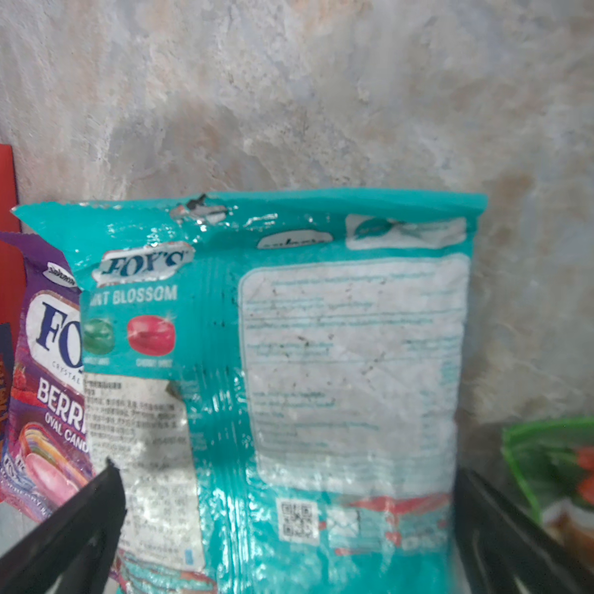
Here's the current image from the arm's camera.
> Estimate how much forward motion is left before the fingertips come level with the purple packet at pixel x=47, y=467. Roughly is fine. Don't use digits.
Fifty-two millimetres.
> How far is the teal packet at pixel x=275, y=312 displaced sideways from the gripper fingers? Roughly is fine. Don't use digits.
Left: two millimetres.
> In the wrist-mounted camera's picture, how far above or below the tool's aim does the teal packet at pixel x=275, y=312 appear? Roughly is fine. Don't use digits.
Up: forty-five millimetres.
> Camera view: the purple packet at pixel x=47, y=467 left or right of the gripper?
Left.
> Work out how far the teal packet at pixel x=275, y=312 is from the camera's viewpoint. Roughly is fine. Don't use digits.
Eighty-seven millimetres.
